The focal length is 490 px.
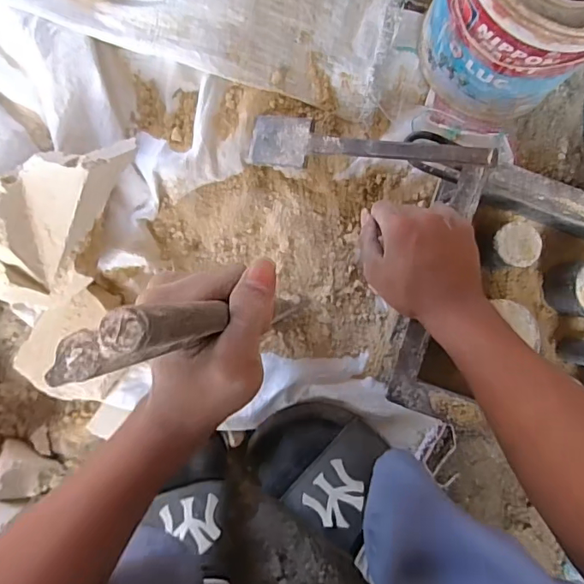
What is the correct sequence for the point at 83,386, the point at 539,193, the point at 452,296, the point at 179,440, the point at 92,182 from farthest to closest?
the point at 83,386 → the point at 92,182 → the point at 539,193 → the point at 452,296 → the point at 179,440

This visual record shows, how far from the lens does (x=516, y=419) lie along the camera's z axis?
322mm

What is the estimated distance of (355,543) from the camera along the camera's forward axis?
489 millimetres

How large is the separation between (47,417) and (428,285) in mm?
437

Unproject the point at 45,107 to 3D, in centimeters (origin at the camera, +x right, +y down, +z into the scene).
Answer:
(-25.6, -19.6, 54.0)

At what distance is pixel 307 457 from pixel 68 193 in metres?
0.352

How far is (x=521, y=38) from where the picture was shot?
39.4cm

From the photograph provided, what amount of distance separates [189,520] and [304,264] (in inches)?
10.99

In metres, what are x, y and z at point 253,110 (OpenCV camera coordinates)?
(-0.043, -0.211, 0.568)

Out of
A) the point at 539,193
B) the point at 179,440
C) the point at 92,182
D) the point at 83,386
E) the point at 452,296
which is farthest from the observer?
the point at 83,386

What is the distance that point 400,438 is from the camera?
1.837 feet

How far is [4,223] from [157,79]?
234mm

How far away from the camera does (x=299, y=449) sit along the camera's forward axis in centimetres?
54.2

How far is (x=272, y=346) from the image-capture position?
1.876 ft

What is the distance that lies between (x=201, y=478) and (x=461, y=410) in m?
0.274

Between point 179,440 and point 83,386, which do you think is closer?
point 179,440

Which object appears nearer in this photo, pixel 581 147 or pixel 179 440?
pixel 179 440

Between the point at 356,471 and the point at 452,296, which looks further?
the point at 356,471

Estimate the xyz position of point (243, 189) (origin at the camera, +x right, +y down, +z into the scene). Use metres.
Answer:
(-0.055, -0.121, 0.582)

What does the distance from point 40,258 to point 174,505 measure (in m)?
0.271

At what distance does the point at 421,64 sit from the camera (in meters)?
0.557

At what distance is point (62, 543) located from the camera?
28.9 cm

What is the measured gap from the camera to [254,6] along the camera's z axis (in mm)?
550
